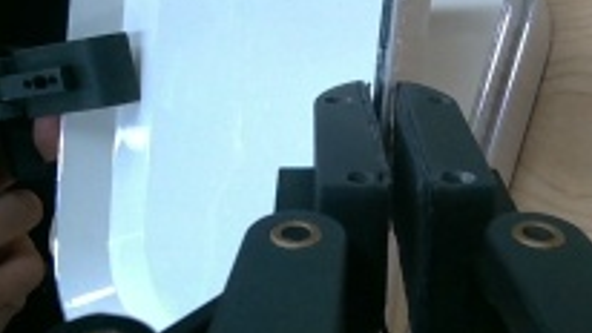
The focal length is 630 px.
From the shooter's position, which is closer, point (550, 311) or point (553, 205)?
point (550, 311)

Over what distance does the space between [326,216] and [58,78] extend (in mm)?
157

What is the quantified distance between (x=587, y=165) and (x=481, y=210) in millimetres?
64

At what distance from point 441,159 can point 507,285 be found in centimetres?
2.0

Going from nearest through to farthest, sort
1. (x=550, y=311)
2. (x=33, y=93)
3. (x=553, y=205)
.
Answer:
(x=550, y=311)
(x=553, y=205)
(x=33, y=93)

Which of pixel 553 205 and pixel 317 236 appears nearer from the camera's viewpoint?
pixel 317 236

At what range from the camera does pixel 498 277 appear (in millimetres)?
65

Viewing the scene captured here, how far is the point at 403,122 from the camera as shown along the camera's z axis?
88mm

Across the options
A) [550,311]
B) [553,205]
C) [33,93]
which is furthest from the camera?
[33,93]

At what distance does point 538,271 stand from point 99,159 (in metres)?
0.20

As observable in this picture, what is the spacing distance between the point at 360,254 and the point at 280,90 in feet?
0.29

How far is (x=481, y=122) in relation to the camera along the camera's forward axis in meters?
0.12

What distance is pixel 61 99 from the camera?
0.21 metres

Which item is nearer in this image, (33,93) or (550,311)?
(550,311)

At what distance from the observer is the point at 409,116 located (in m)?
0.09

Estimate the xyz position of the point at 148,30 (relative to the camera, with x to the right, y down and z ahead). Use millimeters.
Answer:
(-50, -47, 213)

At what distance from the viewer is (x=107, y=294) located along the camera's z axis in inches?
9.08

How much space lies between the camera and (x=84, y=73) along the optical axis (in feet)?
0.67

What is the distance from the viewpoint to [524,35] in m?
0.13

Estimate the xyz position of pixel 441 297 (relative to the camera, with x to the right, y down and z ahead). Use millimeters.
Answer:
(17, 15, 76)

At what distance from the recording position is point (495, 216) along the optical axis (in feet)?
0.24

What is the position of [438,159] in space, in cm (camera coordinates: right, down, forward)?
(1.8, -0.1, 7.7)
